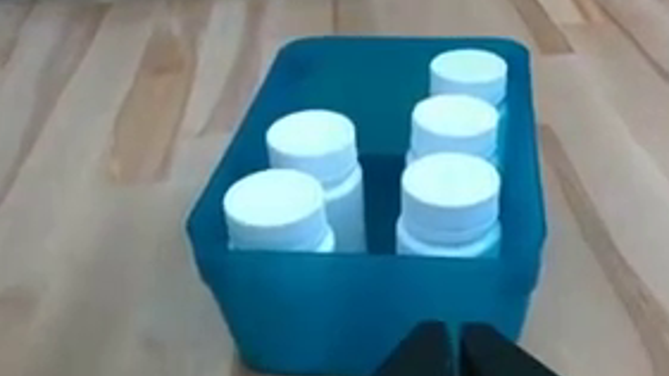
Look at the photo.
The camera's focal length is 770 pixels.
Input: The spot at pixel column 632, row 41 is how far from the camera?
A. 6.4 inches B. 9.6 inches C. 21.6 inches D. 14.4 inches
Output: C
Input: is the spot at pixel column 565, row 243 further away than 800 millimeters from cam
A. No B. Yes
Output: A
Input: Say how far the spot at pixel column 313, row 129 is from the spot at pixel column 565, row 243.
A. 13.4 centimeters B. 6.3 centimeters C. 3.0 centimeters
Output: A
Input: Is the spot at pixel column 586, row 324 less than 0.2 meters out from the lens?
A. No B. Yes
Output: A
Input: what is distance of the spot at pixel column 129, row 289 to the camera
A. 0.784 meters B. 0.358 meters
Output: B
